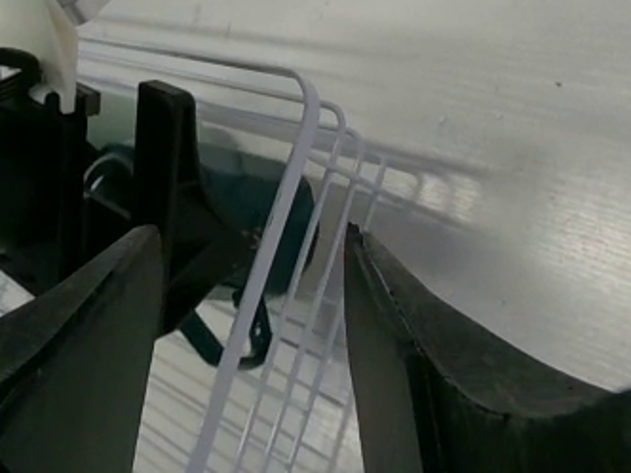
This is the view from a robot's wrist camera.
Looking at this frame, how far are the fingertips from the dish rack at 236,456 in cm? No need to be exact.
32

